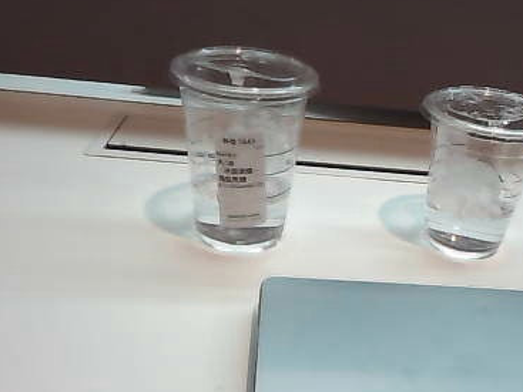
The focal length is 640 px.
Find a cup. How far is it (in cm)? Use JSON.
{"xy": [245, 94], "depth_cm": 39.3}
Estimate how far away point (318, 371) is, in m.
0.325
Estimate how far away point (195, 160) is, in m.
0.432
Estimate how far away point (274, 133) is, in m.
0.414
